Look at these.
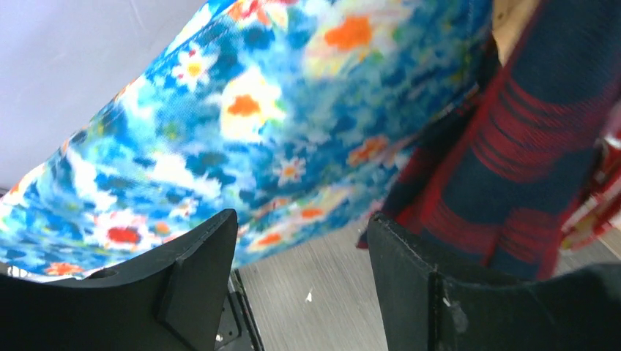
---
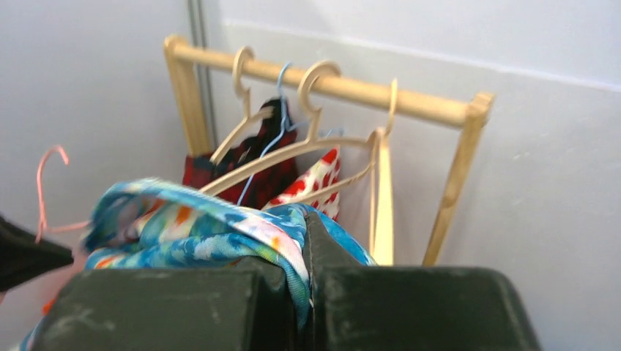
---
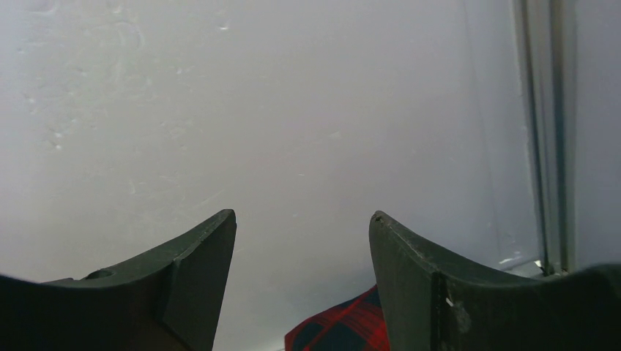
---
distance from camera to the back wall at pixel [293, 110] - 31.0 centimetres
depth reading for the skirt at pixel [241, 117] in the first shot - 15.0 centimetres
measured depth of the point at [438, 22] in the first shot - 13.5 centimetres
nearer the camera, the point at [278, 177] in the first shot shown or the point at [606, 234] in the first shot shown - the point at [278, 177] in the first shot shown
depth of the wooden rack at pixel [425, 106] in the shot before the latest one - 33.5 centimetres
